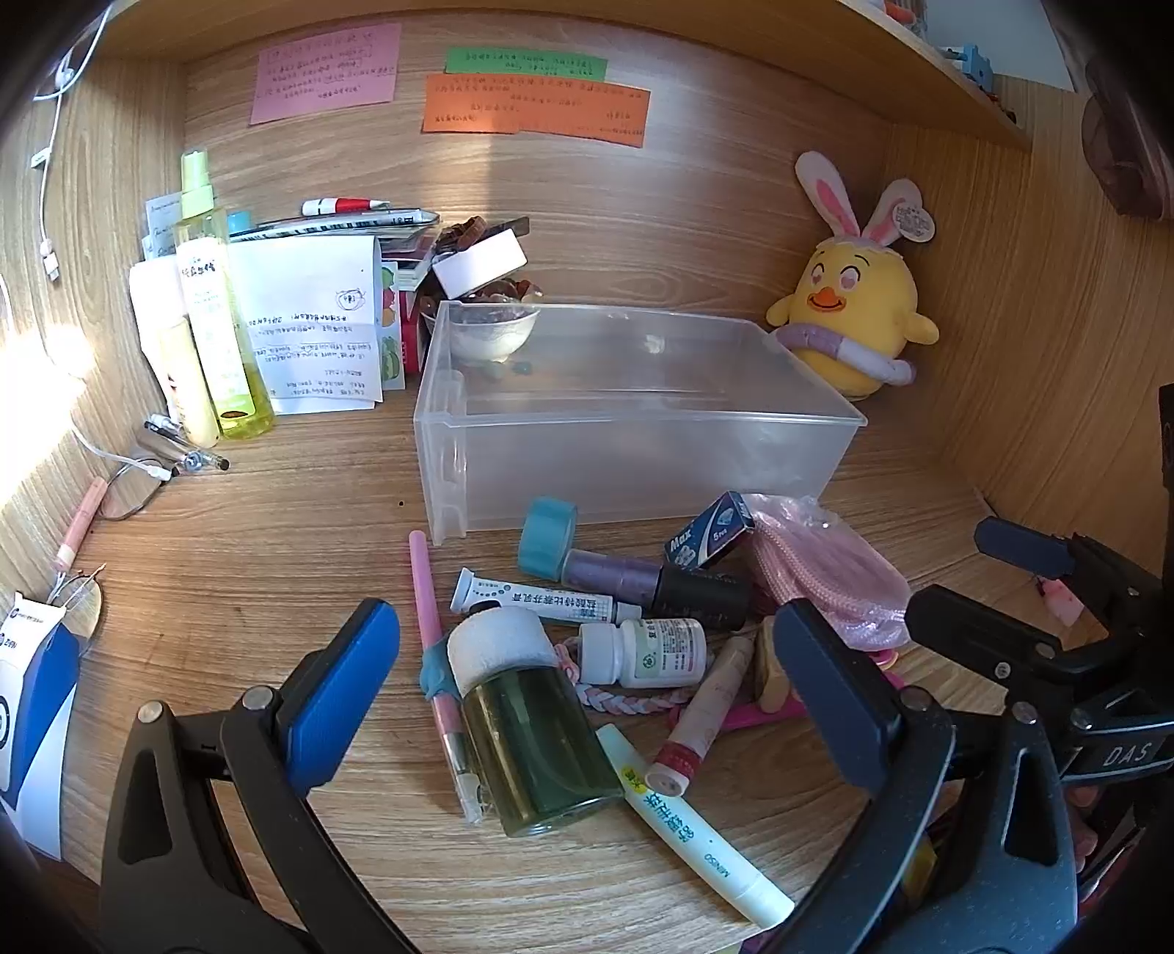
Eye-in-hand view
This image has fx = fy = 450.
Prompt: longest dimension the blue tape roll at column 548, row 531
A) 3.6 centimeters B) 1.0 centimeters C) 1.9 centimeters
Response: A)

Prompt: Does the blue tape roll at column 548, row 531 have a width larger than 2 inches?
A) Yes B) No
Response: B)

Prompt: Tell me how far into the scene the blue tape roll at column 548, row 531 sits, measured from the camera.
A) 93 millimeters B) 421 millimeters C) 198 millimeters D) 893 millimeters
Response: C)

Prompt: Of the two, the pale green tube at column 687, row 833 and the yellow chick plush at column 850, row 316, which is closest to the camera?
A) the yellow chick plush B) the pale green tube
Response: B)

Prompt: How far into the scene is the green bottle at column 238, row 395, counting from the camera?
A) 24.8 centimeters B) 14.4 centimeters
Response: A)

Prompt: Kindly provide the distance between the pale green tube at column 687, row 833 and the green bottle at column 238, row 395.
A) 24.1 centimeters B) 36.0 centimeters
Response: B)

